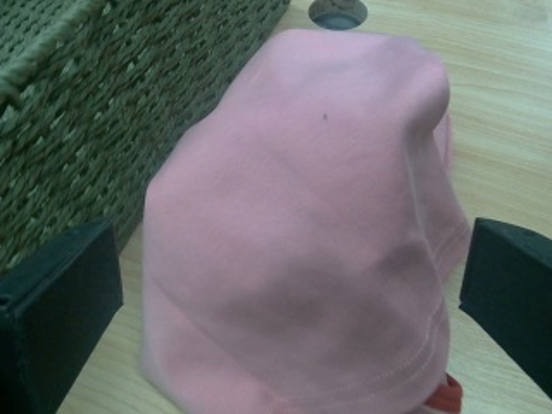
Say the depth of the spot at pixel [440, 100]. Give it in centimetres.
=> 14.1 centimetres or so.
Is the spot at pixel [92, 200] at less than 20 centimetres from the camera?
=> Yep.
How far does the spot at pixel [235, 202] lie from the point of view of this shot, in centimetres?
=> Maybe 13.8 centimetres.
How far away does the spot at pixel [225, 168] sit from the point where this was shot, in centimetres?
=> Depth: 14.1 centimetres.
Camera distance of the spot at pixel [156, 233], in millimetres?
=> Approximately 143 millimetres.
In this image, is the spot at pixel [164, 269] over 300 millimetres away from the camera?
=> Nope.
